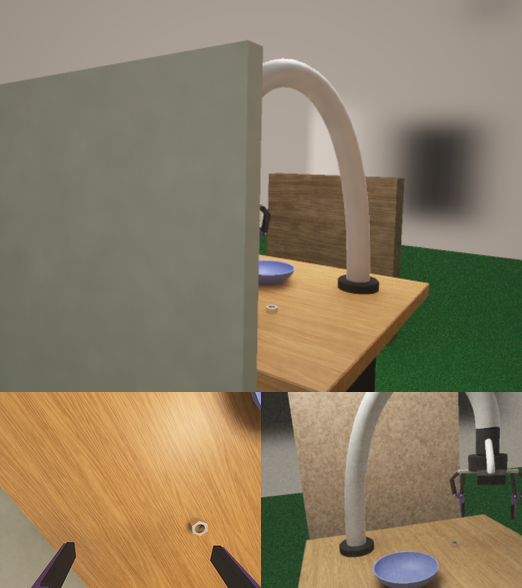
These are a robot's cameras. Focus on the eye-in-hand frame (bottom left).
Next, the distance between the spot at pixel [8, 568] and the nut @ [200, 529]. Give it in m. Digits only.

0.366

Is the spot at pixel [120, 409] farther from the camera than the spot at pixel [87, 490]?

no

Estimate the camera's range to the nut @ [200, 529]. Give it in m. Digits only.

0.205

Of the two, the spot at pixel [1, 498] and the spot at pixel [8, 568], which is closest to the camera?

spot at pixel [8, 568]

